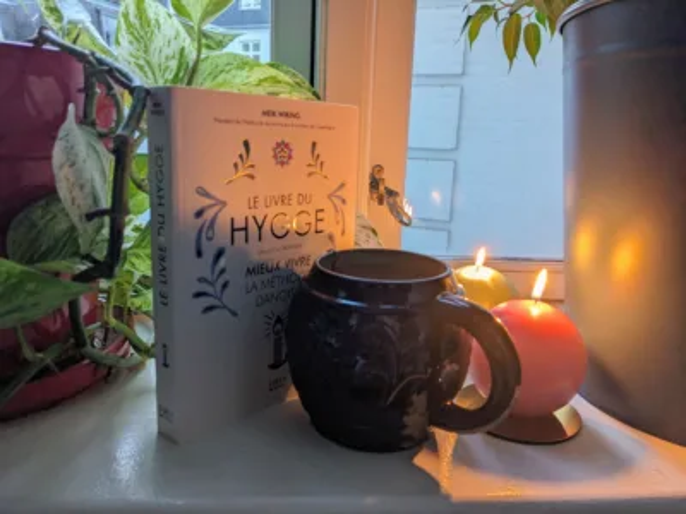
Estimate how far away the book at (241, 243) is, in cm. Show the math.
Edge pixels: (182, 87), (182, 441)
Physical size ≈ 22.1 cm
Apparent size = 441 - 87 = 354 px
Focal length ≈ 530 px
Distance from the camera = focal length · physical size / apparent size = 530 · 22.1 / 354 = 33.1 cm
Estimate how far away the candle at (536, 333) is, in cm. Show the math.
Edge pixels: (498, 304), (556, 410)
Physical size ≈ 7.7 cm
Apparent size = √((556 - 498)² + (410 - 304)²) = 121 px
Distance from the camera = focal length · physical size / apparent size = 530 · 7.7 / 121 = 33.7 cm
